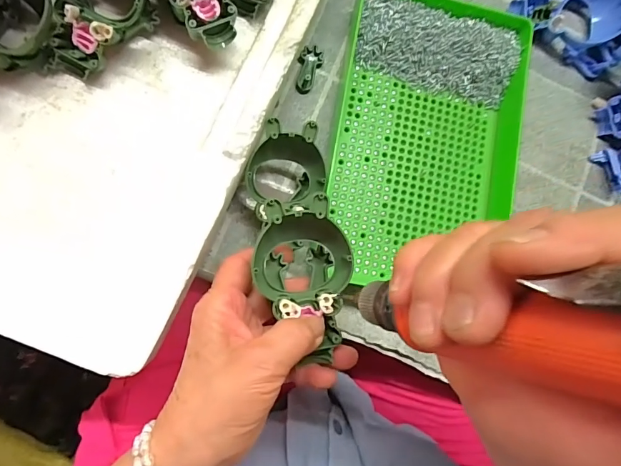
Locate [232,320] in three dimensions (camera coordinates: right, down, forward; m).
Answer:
(-0.046, 0.051, 0.227)

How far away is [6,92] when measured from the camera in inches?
10.39

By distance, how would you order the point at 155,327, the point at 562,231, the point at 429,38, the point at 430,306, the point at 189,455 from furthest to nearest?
the point at 429,38, the point at 155,327, the point at 189,455, the point at 430,306, the point at 562,231

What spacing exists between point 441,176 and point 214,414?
0.260 meters

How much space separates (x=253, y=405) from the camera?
0.198 m

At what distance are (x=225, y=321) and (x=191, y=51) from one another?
0.678ft

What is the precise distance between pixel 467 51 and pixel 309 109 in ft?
0.450

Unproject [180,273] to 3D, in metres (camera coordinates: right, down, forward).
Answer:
(-0.083, 0.026, 0.246)

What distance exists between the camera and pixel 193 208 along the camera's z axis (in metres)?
0.261

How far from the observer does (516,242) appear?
0.117m

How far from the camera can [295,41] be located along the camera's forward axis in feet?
0.926

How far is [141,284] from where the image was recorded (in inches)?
9.73

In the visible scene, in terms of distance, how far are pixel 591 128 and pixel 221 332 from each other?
385 millimetres

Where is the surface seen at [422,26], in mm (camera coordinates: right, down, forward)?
(90, -168, 337)

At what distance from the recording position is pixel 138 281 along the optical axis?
24.8 cm

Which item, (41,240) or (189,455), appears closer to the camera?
(189,455)

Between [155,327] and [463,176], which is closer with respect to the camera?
[155,327]

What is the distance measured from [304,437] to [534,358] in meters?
0.223

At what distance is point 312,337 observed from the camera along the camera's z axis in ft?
0.754

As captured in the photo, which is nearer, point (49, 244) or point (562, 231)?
point (562, 231)

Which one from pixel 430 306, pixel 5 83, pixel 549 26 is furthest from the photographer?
pixel 549 26

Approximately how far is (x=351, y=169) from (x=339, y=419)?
20.2cm

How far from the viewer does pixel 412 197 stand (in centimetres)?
34.1
